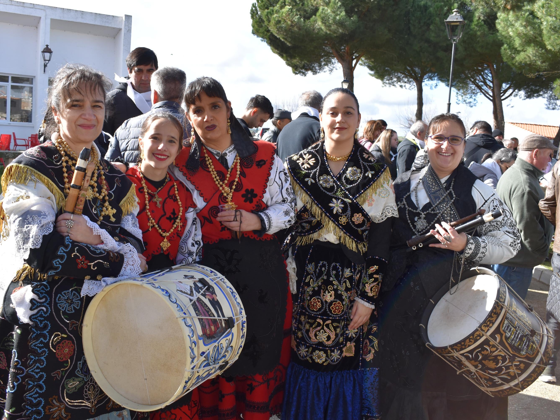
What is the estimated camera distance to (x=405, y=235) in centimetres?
278

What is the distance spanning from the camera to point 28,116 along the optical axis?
19.7 metres

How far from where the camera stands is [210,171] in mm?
2592

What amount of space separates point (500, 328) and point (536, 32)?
15578 mm

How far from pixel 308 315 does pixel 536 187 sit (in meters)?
2.88

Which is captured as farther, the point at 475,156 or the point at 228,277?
the point at 475,156

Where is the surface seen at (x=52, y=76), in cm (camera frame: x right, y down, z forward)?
(-110, -64, 222)

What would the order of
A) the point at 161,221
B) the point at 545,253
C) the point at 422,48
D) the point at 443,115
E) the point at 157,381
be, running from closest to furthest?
the point at 157,381, the point at 161,221, the point at 443,115, the point at 545,253, the point at 422,48

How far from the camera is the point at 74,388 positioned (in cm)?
203

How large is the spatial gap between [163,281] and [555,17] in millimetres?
14477

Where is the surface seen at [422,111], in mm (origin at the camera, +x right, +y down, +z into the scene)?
(6405, -4452, 21166)

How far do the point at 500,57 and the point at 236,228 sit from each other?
781 inches

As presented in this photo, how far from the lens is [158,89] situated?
10.2 ft

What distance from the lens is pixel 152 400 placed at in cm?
203

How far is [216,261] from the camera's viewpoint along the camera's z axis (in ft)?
8.26

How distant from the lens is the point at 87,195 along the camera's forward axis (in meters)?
2.06

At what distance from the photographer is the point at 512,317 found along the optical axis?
2299 millimetres

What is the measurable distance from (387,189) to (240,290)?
1.02 m

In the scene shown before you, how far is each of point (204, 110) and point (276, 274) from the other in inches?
39.1

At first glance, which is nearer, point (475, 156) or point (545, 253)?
point (545, 253)

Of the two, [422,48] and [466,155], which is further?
[422,48]

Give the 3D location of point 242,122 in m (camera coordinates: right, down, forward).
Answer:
(-0.44, -1.02, 5.38)

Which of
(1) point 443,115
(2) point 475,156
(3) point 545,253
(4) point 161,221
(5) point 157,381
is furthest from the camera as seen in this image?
(2) point 475,156
